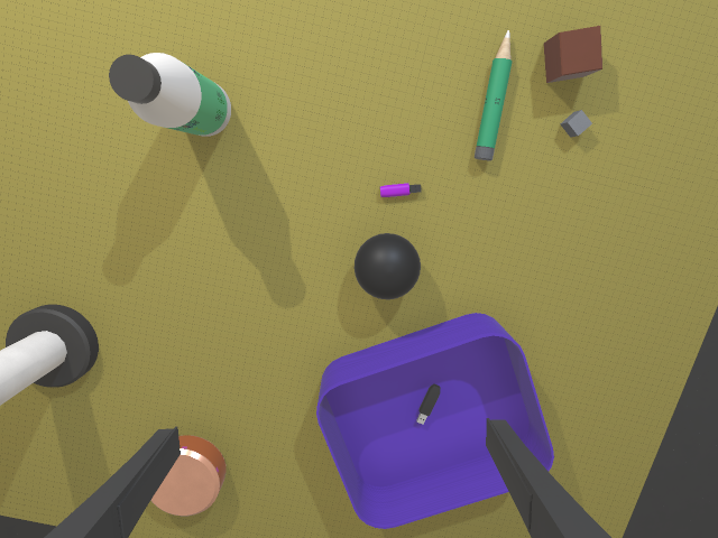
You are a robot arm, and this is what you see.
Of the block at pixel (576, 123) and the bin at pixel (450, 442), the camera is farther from the bin.
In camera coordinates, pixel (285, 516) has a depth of twenty-two inches.
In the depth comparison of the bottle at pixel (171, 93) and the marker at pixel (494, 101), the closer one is the bottle.
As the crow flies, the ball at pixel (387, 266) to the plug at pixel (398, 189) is four inches.
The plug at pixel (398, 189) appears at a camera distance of nineteen inches.
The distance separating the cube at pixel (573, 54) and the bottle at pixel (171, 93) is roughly fourteen inches.
